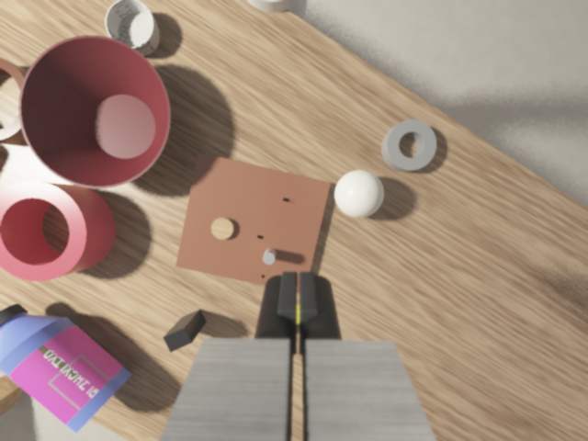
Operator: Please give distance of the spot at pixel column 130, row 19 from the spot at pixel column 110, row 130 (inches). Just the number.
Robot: 5.4
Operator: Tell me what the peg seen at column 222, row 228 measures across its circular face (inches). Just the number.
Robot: 1.1
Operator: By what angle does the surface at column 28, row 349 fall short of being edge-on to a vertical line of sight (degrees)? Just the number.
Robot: 57
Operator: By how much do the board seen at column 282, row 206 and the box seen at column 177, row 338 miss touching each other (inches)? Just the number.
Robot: 2.1
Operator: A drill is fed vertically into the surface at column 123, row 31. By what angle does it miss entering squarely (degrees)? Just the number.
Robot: 1
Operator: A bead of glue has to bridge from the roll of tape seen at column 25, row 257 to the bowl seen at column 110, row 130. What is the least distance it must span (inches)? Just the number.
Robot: 0.5
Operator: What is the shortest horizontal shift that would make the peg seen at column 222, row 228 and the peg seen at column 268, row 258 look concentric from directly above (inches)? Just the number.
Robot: 2.7
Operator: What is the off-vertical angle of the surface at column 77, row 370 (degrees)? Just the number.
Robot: 36
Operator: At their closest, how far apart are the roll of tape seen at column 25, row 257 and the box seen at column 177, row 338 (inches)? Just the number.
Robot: 5.0
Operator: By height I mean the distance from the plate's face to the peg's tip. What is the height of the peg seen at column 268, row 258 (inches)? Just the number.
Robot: 1.2
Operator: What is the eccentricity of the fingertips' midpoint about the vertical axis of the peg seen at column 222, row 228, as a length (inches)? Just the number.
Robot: 3.5
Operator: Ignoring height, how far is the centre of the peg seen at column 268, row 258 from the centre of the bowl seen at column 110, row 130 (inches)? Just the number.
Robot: 9.5
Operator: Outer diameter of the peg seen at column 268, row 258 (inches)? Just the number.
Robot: 0.5
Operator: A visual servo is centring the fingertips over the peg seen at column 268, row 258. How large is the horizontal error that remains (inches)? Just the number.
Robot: 1.5
